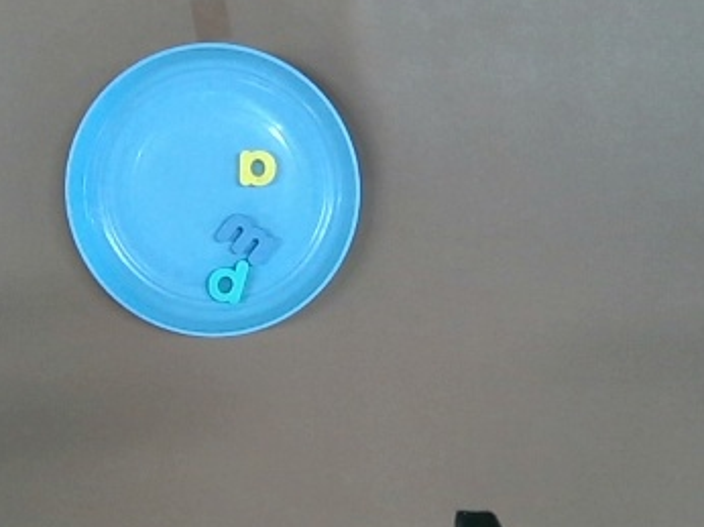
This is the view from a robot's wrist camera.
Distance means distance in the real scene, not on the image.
Straight-line distance, the spot at (108,350) to the spot at (582,355): 34.3 cm.
The z-distance from the camera to the spot at (204,149) is 53.3 cm.
Taking depth into account, the spot at (226,161) and the spot at (546,387) are 28.3 cm apart.
From the lens, the spot at (226,161) is about 53.7 cm away.
Looking through the camera, the spot at (108,350) is about 55.3 cm away.
From the lens, the spot at (582,355) is about 59.3 cm away.
The spot at (546,387) has a depth from the camera of 59.4 cm.
